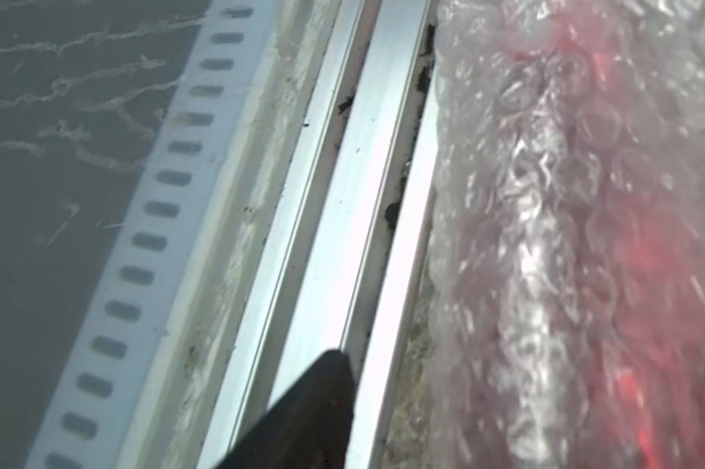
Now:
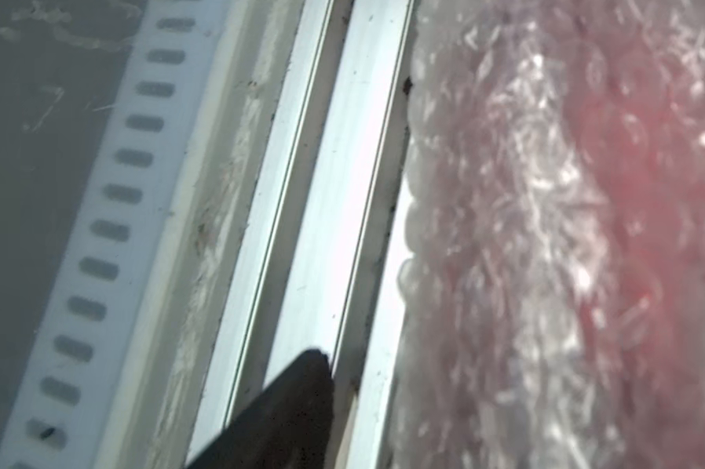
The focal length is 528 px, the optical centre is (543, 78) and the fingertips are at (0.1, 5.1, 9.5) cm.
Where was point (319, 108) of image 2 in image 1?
[307, 233]
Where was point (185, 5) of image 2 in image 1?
[195, 130]
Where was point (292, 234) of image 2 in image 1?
[275, 356]
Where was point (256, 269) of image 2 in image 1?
[239, 391]
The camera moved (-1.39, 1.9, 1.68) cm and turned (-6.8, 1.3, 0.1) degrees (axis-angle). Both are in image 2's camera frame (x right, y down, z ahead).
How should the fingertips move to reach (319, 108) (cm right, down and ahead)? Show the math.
Same point in image 1: (307, 233)
Lens distortion: small, but non-square pixels can throw off triangulation
Depth by eye ≈ 16.2 cm
Right of the camera = (x − centre x) × depth / focal length = (319 − 543) × 16.2 / 528 = -6.9 cm
Down from the camera = (y − centre y) × depth / focal length = (108 − 78) × 16.2 / 528 = 0.9 cm
From the fingertips = (right, down, depth) − fingertips = (-6.9, 0.9, 16.2) − (0.1, 5.1, 9.5) = (-7.0, -4.2, 6.7) cm
Between the fingers? no
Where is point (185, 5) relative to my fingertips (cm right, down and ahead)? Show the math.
Same point in image 1: (195, 130)
Lens distortion: small, but non-square pixels can throw off triangulation
Depth by eye ≈ 18.7 cm
Right of the camera ≈ -12.7 cm
Down from the camera ≈ -2.4 cm
From the fingertips = (right, down, depth) − fingertips = (-12.7, -2.4, 18.7) − (0.1, 5.1, 9.5) = (-12.8, -7.5, 9.2) cm
Between the fingers? no
